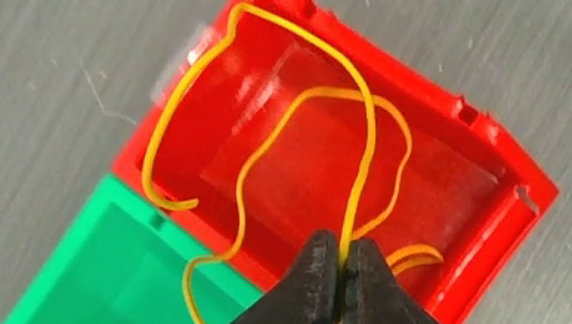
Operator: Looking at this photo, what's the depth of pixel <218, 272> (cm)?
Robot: Pixel <218, 272> is at a depth of 29.6 centimeters.
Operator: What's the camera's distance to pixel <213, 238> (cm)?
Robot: The z-distance from the camera to pixel <213, 238> is 29.8 centimeters.
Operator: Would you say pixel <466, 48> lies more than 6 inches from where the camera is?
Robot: Yes
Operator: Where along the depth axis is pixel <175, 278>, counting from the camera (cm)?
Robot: Looking through the camera, pixel <175, 278> is about 38.1 centimeters away.
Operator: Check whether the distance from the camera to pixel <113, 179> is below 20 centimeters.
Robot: No
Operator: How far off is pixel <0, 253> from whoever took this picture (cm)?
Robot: Measured from the camera, pixel <0, 253> is 41.4 centimeters away.
